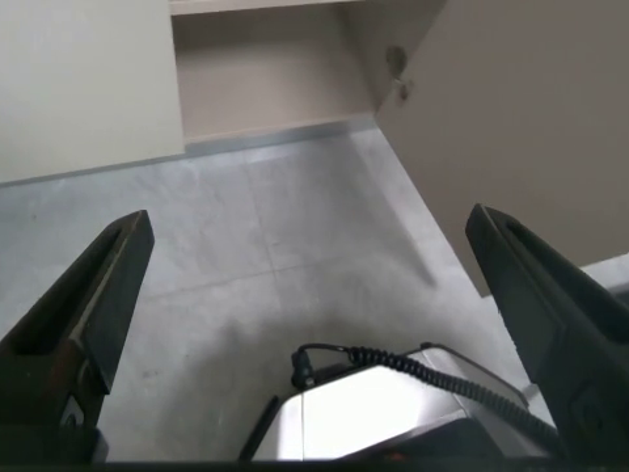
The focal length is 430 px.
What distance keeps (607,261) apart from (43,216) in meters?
1.175

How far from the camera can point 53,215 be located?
745 mm

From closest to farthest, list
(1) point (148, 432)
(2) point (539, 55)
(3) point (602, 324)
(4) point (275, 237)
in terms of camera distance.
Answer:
(3) point (602, 324) < (2) point (539, 55) < (1) point (148, 432) < (4) point (275, 237)

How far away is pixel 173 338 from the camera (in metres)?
0.737

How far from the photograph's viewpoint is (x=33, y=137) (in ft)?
1.883

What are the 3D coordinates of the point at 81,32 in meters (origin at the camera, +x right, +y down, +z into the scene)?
(-0.250, -0.219, 0.442)

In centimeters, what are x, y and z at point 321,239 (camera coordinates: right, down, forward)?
(1.2, 0.6, 86.7)

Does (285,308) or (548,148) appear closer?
(548,148)

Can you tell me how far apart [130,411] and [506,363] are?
710mm

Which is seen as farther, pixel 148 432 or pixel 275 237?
pixel 275 237

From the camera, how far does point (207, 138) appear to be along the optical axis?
742 mm

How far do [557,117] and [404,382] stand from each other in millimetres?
369

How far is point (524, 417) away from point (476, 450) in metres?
0.083

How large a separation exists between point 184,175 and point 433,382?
1.909 feet

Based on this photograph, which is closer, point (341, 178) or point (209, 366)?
point (209, 366)

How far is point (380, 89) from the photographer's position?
2.667 ft

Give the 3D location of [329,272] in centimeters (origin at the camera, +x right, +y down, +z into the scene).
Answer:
(2.7, 7.0, 85.0)

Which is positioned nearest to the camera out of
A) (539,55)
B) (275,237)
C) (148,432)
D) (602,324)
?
(602,324)

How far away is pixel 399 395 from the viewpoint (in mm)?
553

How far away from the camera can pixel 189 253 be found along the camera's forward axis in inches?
31.23

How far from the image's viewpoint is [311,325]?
2.641 feet

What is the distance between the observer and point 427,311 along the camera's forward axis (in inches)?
34.30
